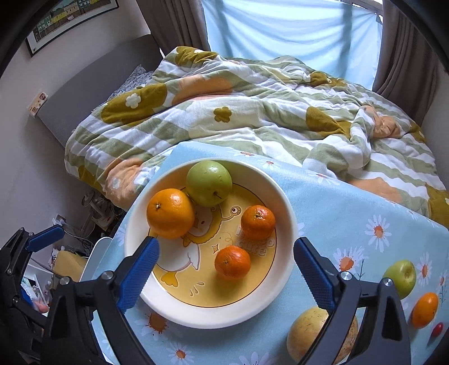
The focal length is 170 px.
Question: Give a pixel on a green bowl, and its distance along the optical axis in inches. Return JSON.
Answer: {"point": null, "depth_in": null}

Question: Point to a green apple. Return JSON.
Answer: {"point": [209, 182]}

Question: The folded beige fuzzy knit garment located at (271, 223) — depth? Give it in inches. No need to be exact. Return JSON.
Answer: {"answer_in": null}

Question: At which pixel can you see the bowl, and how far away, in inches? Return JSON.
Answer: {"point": [283, 202], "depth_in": 7}

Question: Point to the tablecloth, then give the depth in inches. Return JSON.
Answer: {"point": [337, 202], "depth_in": 8}

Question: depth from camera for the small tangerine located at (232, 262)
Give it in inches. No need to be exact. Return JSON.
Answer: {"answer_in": 6}

